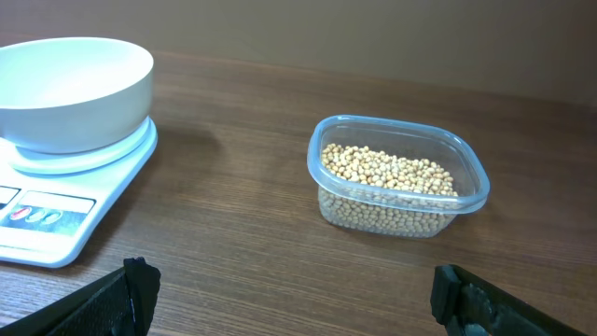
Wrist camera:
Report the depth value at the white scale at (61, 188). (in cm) 28.3 centimetres
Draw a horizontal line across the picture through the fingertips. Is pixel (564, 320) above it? no
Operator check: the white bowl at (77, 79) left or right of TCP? left
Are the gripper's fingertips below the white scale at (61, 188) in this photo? yes
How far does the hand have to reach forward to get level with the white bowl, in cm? 30.0 centimetres
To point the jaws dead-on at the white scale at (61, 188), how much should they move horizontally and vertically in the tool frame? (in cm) 22.2 centimetres left, 6.4 centimetres down
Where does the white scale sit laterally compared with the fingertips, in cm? 22.2 centimetres left
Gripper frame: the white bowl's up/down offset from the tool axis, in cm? 1.7 centimetres up
